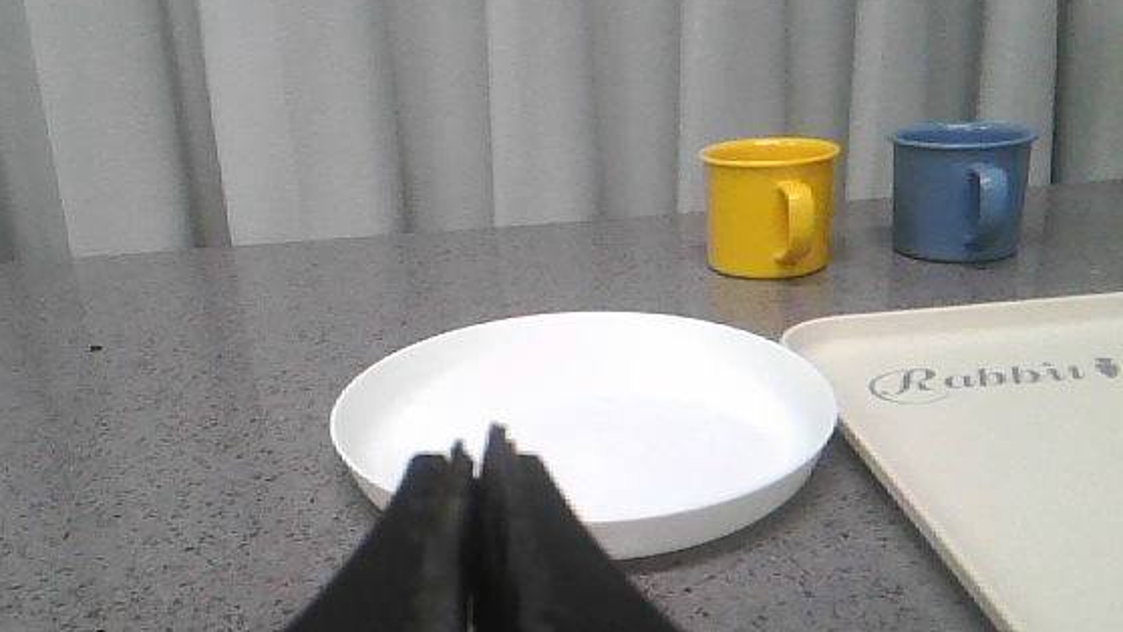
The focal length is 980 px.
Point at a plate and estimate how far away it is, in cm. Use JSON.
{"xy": [673, 425], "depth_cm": 38.3}
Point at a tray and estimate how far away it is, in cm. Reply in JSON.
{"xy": [983, 409], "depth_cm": 37.2}
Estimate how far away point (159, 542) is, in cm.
33.1
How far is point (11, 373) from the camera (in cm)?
50.1
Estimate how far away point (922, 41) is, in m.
0.675
